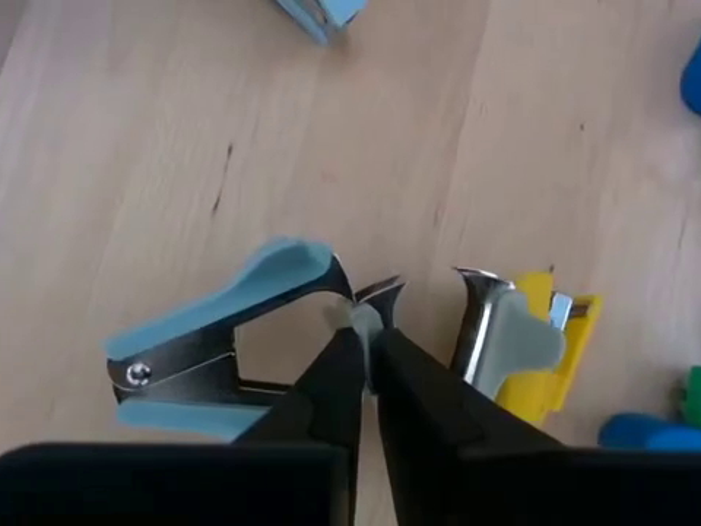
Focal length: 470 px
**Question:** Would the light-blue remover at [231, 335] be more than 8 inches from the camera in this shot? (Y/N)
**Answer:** N

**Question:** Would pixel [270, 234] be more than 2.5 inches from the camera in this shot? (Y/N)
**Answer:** Y

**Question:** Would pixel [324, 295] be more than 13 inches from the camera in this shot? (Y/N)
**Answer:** N

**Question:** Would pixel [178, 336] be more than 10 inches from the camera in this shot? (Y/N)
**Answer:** N

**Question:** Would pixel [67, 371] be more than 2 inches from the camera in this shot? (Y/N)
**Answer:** Y

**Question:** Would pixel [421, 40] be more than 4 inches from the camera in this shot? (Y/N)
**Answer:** Y

